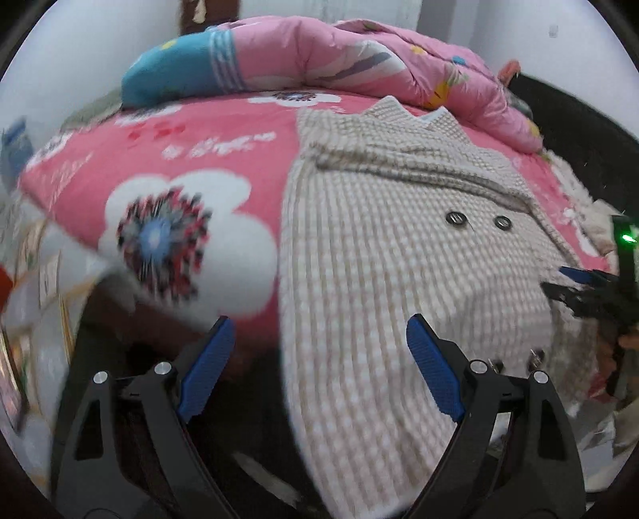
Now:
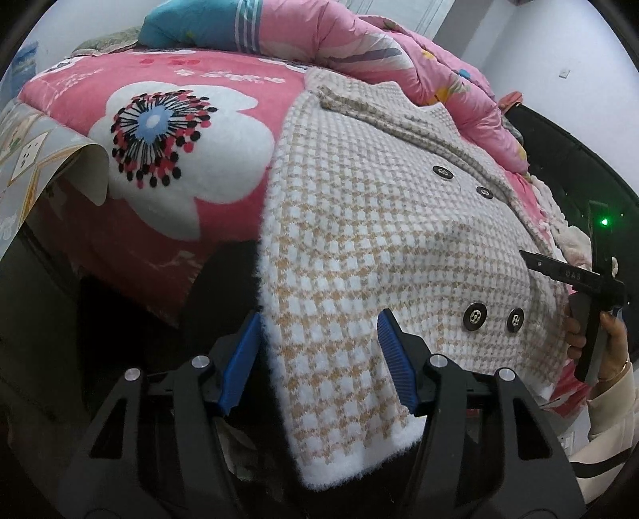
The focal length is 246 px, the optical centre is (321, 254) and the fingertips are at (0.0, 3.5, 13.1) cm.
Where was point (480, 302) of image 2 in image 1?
[497, 360]
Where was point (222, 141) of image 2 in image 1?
[225, 260]
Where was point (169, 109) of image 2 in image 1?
[165, 223]
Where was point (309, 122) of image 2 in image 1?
[307, 207]
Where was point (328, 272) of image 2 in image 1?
[345, 392]
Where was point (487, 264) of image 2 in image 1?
[504, 323]
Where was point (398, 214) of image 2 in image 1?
[409, 306]
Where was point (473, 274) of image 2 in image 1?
[489, 339]
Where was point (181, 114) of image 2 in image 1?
[178, 229]
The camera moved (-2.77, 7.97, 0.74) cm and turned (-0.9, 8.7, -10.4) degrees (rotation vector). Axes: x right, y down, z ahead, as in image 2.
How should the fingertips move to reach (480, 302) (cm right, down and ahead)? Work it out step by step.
Match in image 1: (497, 360)
Lens distortion: too large to triangulate
Depth by eye ≈ 18.9 cm
Right of the camera ≈ 14.6 cm
Down from the camera ≈ 4.4 cm
From the fingertips = (right, down, depth) − fingertips = (14.6, 4.4, 18.9) − (0.0, 3.5, 13.1) = (14.6, 0.9, 5.8) cm
Between the fingers? no
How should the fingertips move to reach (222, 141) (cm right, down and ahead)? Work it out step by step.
Match in image 1: (225, 260)
Lens distortion: too large to triangulate
Depth by eye ≈ 18.4 cm
Right of the camera ≈ -8.6 cm
Down from the camera ≈ -9.8 cm
From the fingertips = (right, down, depth) − fingertips = (-8.6, -9.8, 18.4) − (0.0, 3.5, 13.1) = (-8.6, -13.3, 5.3) cm
Between the fingers? no
